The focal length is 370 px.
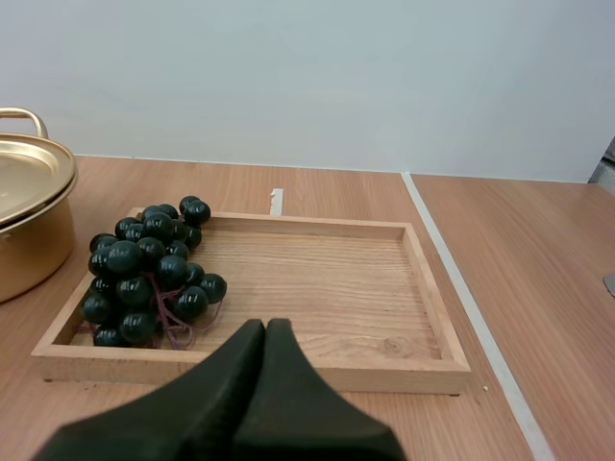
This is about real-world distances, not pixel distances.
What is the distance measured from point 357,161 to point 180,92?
0.749 feet

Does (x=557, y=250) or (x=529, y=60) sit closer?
(x=557, y=250)

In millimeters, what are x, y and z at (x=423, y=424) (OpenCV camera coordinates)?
(67, 113, 218)

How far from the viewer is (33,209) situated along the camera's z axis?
9.64 inches

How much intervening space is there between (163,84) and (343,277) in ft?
0.994

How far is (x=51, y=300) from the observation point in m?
0.276

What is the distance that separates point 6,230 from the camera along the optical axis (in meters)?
0.232

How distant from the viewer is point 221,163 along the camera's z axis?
476 mm

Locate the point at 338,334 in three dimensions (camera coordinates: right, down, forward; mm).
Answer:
(20, 70, 259)

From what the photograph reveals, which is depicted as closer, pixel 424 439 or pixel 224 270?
pixel 424 439

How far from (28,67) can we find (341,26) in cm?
34.5

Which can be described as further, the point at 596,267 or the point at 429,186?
the point at 429,186

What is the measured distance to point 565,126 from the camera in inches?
17.98

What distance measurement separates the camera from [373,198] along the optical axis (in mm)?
432

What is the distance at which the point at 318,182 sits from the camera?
1.479 feet

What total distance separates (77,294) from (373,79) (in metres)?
0.358

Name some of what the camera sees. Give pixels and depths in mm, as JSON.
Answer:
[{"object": "grapes", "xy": [149, 272], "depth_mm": 238}]

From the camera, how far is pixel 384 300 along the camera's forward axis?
289 millimetres
